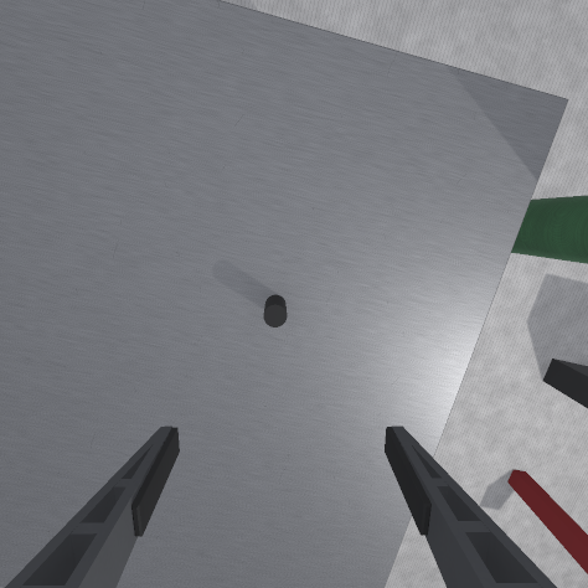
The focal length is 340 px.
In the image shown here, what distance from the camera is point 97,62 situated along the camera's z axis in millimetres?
376

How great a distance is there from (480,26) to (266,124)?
47.87 inches

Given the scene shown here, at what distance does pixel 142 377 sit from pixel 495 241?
1.606ft

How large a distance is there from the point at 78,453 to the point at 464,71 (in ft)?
2.263

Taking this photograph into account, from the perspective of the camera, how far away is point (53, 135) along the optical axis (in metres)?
0.388

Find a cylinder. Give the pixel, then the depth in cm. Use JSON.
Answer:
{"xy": [274, 311], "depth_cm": 39.0}

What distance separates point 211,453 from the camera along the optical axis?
484 millimetres

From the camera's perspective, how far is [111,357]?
1.467 feet

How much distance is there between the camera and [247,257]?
0.428 metres

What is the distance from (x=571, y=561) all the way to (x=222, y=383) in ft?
7.259

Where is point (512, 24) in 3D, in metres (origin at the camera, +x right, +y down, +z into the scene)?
(0.719, -0.887, 1.170)

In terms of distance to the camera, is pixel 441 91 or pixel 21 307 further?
pixel 21 307

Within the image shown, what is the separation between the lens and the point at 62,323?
434mm

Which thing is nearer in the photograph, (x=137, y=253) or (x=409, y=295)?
(x=137, y=253)

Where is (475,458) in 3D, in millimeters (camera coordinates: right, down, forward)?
(798, 727, 1523)

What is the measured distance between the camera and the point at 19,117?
383 millimetres

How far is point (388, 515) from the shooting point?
52.0 cm
